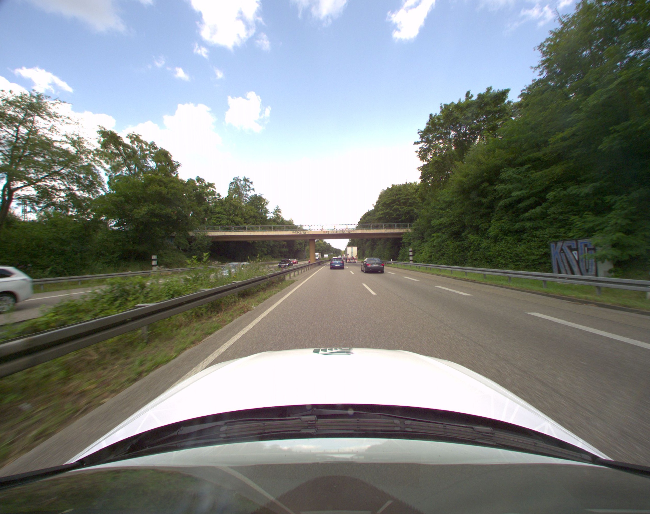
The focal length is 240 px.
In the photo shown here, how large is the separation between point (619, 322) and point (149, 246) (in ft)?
112

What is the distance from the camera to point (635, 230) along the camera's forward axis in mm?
9551

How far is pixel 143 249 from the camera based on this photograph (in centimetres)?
2695

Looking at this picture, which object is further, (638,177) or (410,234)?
(410,234)

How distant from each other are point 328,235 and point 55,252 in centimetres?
3244

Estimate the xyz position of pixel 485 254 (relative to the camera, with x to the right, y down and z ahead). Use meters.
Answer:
(11.55, -0.05, 17.97)

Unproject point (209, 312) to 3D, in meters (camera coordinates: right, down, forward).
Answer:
(-3.12, 1.46, 6.31)

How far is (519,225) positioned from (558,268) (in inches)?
152

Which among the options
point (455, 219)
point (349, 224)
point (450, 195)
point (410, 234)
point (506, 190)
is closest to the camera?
point (506, 190)

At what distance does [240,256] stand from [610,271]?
5026cm

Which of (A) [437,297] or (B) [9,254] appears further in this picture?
(B) [9,254]

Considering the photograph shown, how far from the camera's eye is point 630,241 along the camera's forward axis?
9231 mm

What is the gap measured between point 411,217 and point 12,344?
5125 centimetres

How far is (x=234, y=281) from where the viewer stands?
8.62m

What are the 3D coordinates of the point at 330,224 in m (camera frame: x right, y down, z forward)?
(0.19, -5.18, 41.58)

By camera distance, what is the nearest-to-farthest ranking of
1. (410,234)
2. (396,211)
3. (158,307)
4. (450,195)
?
(158,307) → (450,195) → (410,234) → (396,211)

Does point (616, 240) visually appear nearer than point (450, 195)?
Yes

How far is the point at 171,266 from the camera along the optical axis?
98.4ft

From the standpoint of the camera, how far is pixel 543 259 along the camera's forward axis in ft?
43.2

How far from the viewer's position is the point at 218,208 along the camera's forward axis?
46622 millimetres

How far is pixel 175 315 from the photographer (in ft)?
17.6

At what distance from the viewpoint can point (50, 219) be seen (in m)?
27.7

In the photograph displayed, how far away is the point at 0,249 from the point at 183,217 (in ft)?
39.5
